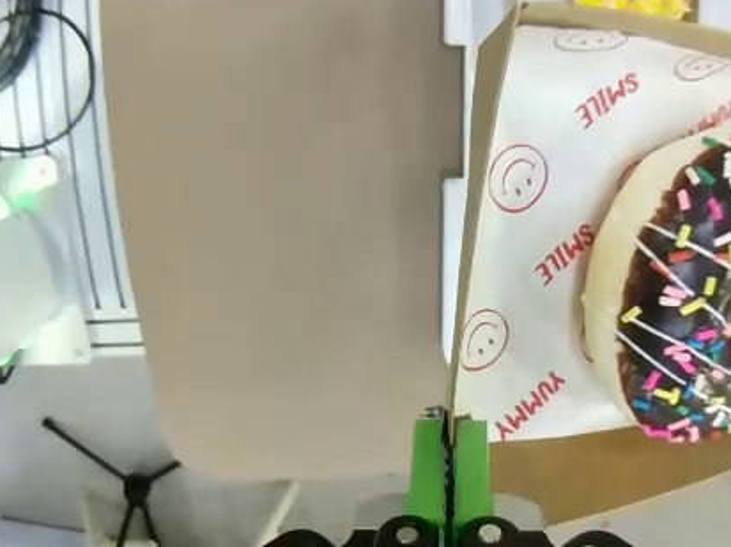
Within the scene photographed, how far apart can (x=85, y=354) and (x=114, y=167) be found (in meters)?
0.301

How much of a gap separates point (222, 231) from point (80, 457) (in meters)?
1.467

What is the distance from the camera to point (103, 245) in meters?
0.643

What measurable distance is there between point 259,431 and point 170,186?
236mm

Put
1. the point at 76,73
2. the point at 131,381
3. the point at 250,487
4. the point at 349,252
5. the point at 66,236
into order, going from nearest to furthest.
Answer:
the point at 349,252 < the point at 76,73 < the point at 66,236 < the point at 131,381 < the point at 250,487

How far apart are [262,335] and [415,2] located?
0.292 meters

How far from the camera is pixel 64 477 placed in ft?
5.533

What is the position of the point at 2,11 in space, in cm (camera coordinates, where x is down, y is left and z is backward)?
(-25.8, 36.6, -53.4)

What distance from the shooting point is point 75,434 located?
1.629m

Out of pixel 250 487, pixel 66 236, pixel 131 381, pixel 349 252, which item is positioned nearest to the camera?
pixel 349 252

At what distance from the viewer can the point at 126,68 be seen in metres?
0.441

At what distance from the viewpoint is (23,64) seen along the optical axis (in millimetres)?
562

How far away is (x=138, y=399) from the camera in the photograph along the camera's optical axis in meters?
1.594

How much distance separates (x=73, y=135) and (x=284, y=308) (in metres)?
0.293

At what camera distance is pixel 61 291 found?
64.6 centimetres

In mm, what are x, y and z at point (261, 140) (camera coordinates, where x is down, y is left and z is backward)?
(-99, 79, -470)

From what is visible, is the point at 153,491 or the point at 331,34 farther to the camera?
the point at 153,491

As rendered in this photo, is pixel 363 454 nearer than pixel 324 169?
No

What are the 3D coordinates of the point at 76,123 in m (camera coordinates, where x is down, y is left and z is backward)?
(-0.150, 0.292, -0.592)

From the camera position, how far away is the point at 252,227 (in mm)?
497

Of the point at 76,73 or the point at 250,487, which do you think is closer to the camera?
the point at 76,73

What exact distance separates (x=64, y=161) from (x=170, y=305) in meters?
0.221

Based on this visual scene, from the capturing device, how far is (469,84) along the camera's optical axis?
450 millimetres
